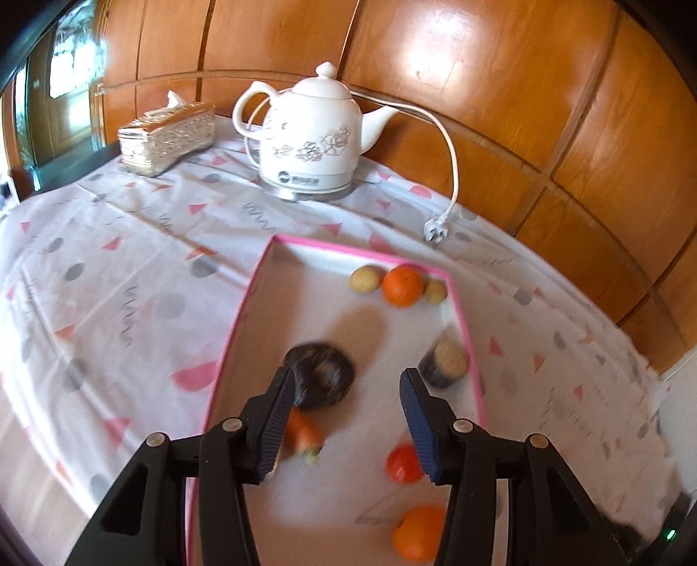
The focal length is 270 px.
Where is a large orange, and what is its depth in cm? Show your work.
Location: (403, 285)
Endpoints: (384, 296), (421, 277)
Size in pixels = √((421 - 384)² + (296 - 277)²) = 42 px
Physical size ≈ 3.8 cm
Depth = focal length · physical size / size in pixels = 270 · 3.8 / 42 = 24.4 cm
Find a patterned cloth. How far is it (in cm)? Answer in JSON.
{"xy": [124, 274], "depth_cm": 20.9}
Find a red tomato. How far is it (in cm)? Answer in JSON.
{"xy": [403, 468], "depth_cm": 14.3}
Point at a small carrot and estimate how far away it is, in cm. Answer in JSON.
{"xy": [303, 437], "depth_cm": 14.4}
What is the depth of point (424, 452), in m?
0.07
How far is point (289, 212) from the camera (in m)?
0.32
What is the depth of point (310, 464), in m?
0.15
